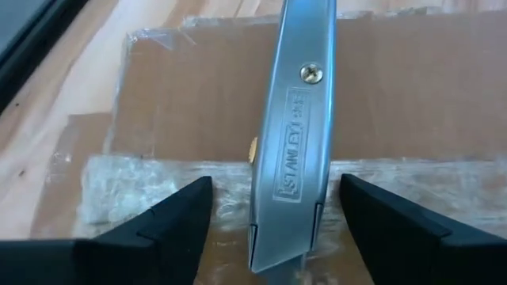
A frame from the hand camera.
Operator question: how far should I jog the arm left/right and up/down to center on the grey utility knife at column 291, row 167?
0.003 metres right, 0.014 metres up
